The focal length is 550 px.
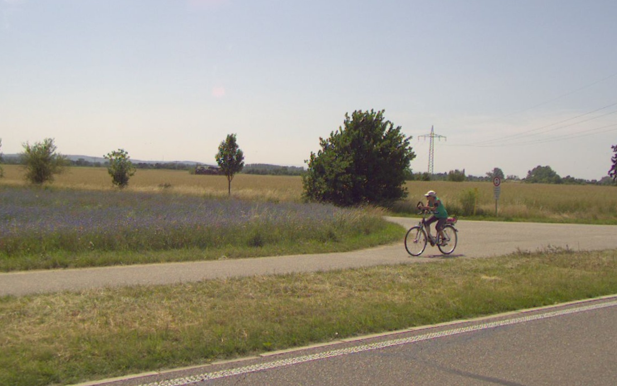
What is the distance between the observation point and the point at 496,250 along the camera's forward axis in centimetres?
1356

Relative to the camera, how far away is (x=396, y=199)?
3713 centimetres

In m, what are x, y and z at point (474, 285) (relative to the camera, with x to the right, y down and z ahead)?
(2.41, 1.31, 8.58)

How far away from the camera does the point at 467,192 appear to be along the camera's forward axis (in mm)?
35834

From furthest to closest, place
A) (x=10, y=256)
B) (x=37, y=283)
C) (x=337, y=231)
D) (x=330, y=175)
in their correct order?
(x=330, y=175), (x=337, y=231), (x=10, y=256), (x=37, y=283)

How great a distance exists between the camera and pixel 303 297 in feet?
24.9

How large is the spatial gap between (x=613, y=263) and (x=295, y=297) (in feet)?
24.9

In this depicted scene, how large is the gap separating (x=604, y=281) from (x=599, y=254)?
190 inches

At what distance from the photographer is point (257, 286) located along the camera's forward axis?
324 inches

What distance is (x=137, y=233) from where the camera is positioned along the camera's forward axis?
1235 centimetres

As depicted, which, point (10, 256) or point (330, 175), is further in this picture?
point (330, 175)

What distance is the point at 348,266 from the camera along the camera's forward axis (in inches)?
402

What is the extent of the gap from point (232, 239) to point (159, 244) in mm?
1975

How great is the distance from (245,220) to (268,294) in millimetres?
6913

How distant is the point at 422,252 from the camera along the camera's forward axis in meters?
13.7

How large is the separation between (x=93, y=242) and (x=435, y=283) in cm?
716

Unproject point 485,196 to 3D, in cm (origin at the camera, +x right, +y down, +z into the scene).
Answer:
(1263, 20, 4216)

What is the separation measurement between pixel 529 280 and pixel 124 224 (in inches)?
331

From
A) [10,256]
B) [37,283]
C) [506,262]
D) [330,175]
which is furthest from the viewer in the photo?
[330,175]

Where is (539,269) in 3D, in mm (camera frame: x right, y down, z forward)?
(4209, 1356, 10913)

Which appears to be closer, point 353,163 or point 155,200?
point 155,200

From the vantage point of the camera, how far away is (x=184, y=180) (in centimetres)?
5169
